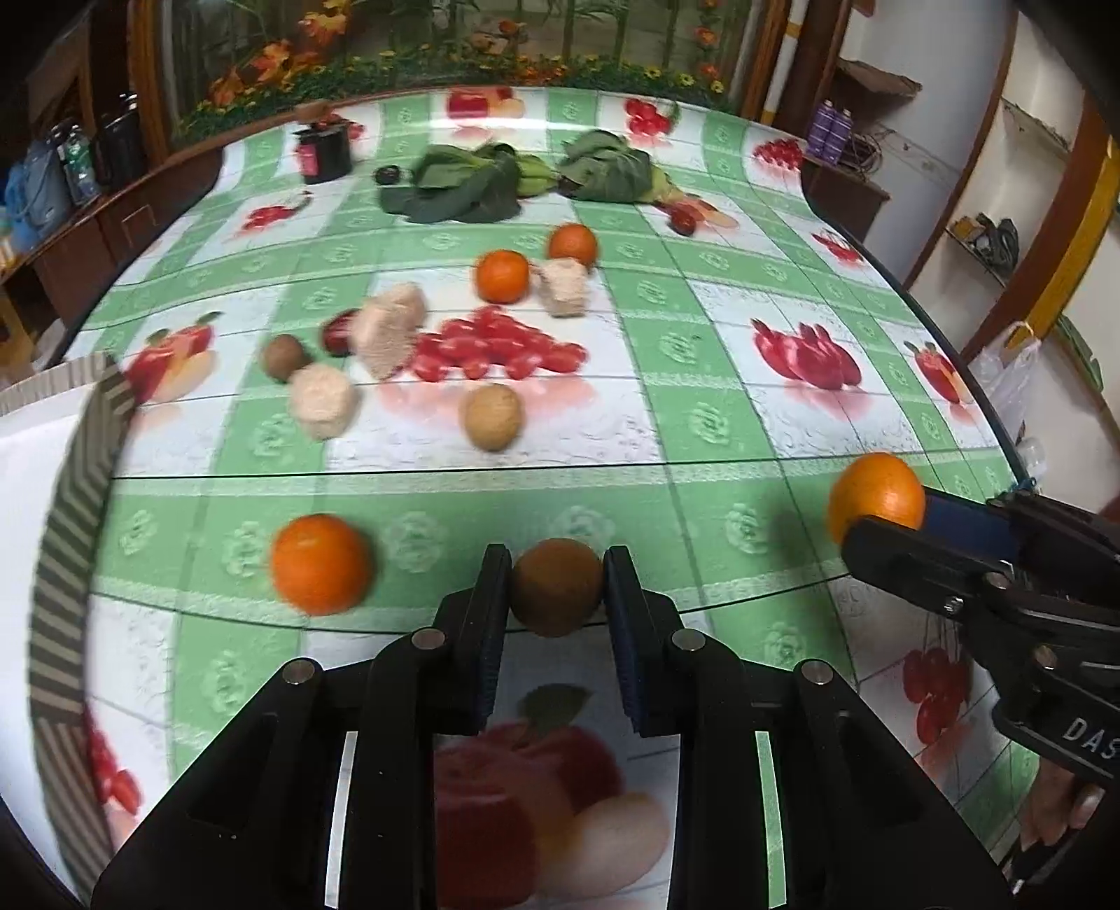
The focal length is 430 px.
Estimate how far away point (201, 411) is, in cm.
15.9
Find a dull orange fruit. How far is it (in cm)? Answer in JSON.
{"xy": [557, 585], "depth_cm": 10.9}
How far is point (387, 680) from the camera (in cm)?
6.6
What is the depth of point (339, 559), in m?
0.112
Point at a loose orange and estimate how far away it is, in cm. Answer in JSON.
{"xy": [320, 564], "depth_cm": 10.8}
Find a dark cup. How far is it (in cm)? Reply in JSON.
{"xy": [324, 151], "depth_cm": 29.7}
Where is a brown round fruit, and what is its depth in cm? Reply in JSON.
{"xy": [494, 417], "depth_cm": 15.2}
